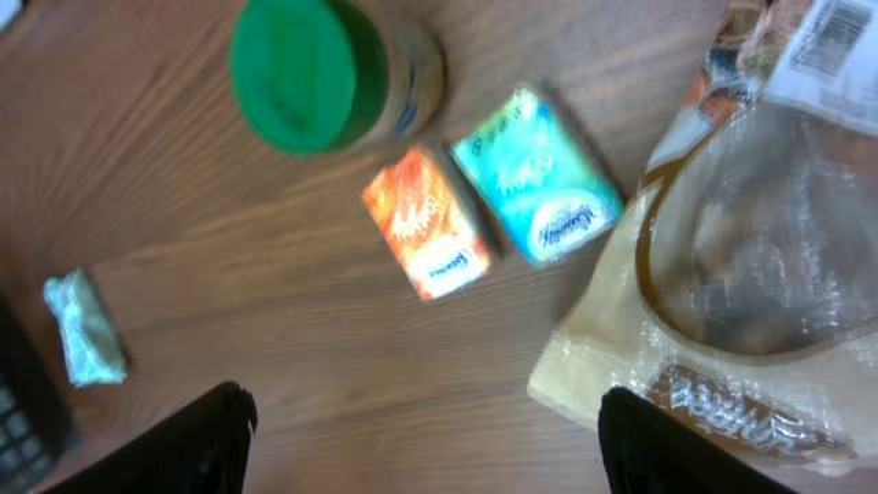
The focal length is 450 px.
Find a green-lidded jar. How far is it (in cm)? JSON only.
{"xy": [339, 69], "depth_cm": 16.9}
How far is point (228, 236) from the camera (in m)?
0.354
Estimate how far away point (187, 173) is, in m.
0.353
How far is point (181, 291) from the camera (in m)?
0.406
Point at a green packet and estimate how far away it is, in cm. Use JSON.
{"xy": [526, 163], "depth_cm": 20.2}
